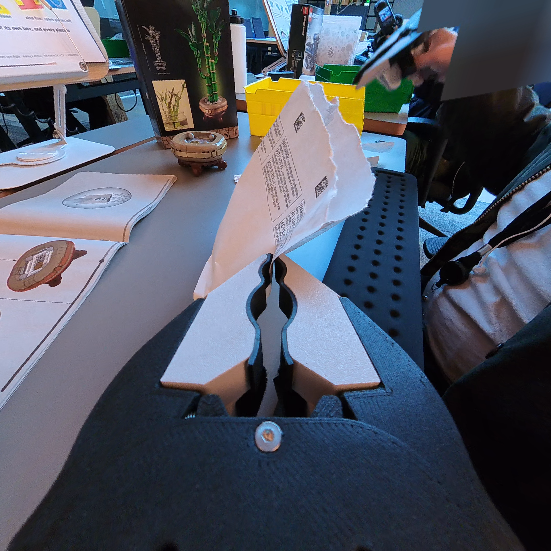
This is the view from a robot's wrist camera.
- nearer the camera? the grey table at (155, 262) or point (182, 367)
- Point (182, 367).
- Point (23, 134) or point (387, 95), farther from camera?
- Point (23, 134).
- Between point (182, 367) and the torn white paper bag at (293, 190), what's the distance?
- 10.7 centimetres.
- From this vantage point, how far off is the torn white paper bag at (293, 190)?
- 13.3 centimetres.
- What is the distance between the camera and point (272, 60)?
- 405.3 centimetres.
